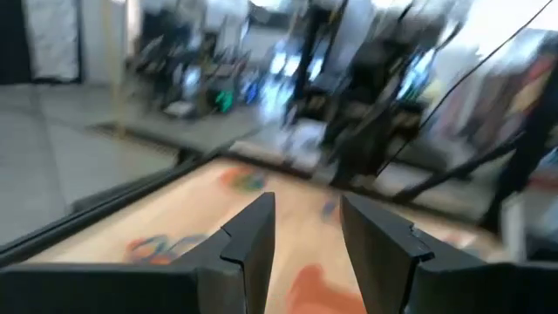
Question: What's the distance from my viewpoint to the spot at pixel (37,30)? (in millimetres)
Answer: roughly 3662 mm

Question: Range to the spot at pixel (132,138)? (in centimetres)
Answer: roughly 324.5 cm

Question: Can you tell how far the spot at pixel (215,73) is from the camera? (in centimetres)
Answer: roughly 460.9 cm

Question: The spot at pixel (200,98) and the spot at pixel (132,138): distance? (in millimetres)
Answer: roughly 1650 mm

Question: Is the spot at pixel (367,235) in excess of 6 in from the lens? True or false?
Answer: false

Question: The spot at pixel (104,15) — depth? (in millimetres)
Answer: roughly 4074 mm

